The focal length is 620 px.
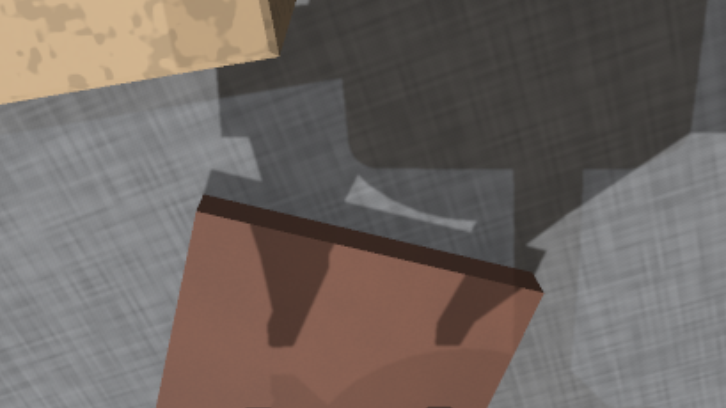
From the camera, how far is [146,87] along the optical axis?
0.420ft

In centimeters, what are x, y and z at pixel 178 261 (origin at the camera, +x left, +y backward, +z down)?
(4.5, -14.7, 1.4)

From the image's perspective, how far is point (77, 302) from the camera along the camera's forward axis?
0.15m

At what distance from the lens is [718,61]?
0.438 feet

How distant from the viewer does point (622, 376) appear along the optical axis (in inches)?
6.70

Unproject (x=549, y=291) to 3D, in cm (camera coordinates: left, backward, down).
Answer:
(-4.6, -15.7, 2.2)

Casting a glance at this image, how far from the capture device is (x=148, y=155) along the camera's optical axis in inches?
5.31

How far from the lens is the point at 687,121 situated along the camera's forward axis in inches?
5.47

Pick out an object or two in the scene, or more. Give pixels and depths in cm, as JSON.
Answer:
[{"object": "tile", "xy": [329, 353], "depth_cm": 15.1}]

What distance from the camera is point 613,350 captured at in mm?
166

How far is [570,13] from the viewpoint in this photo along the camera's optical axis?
0.417 ft
